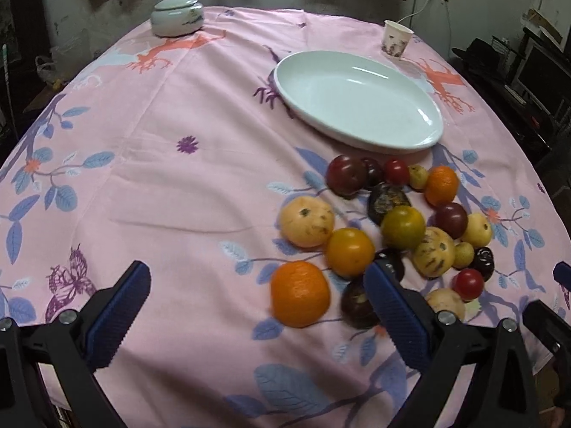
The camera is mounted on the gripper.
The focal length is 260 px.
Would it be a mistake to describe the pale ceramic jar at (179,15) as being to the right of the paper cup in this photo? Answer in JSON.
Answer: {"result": "yes"}
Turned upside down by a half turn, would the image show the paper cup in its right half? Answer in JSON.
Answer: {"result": "no"}
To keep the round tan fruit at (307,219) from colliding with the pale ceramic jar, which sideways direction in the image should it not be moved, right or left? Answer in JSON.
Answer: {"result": "left"}
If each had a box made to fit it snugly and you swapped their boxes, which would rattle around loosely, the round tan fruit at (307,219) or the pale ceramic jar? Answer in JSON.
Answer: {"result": "the round tan fruit"}
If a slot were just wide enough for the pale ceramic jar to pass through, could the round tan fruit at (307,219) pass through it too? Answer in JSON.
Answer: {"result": "yes"}
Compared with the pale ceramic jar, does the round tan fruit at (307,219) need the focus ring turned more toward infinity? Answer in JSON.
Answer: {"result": "no"}
